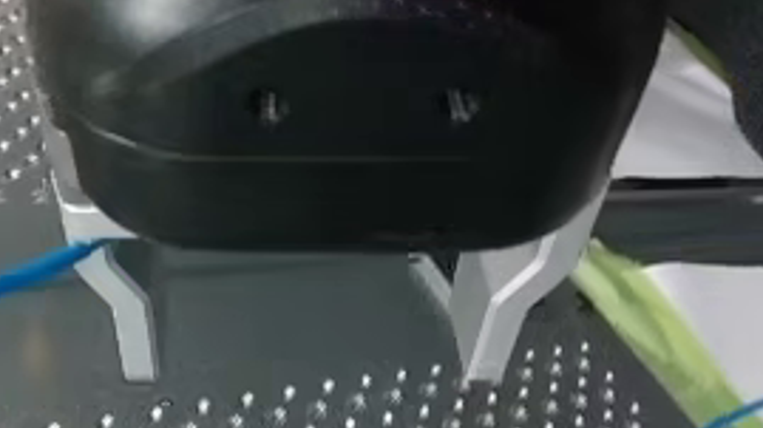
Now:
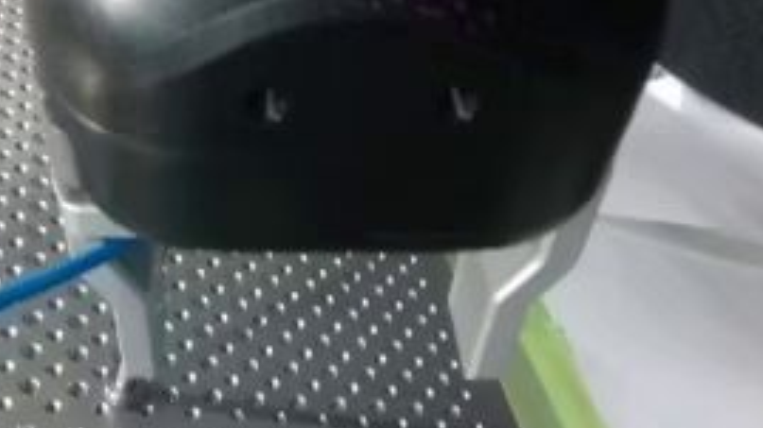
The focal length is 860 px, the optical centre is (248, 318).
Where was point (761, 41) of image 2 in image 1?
out of view
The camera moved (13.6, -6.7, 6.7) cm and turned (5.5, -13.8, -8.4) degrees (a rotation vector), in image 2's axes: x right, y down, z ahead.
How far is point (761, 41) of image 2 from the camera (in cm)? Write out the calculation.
Same point in image 1: out of view, so can't triangulate
Depth by eye ≈ 76.9 cm
